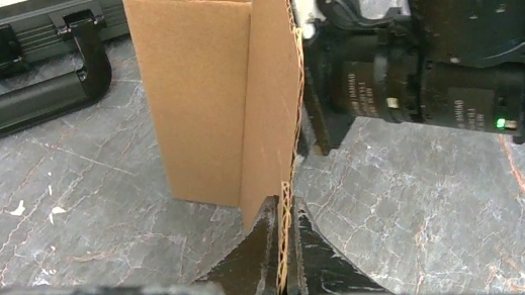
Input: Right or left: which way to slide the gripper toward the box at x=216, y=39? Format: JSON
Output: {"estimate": "left"}
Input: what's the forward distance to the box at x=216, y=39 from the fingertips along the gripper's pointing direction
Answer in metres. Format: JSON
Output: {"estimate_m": 0.074}
